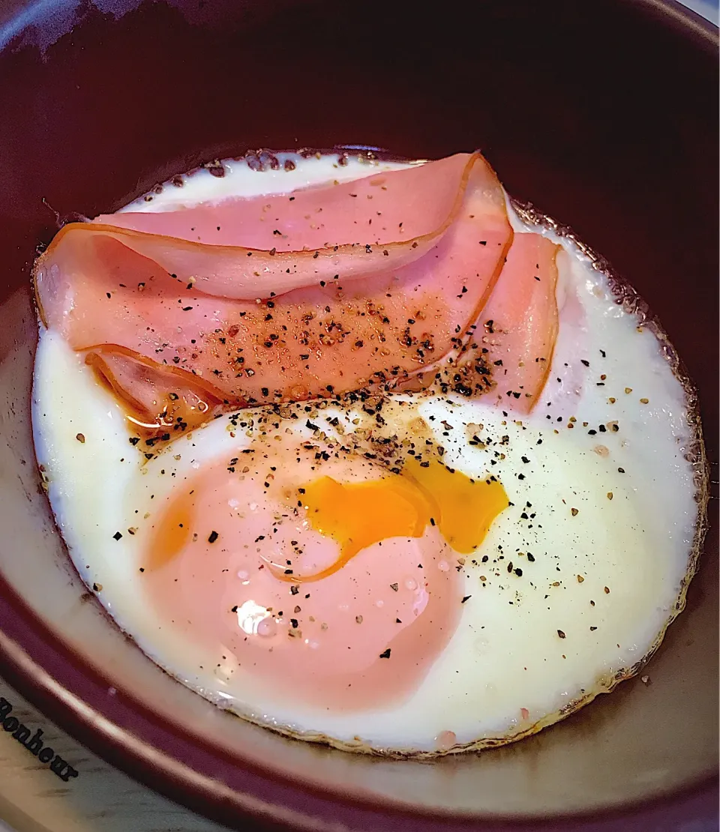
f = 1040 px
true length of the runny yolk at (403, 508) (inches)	1.3
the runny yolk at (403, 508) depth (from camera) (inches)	6.6
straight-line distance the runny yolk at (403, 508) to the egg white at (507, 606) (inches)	0.9
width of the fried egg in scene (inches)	4.0
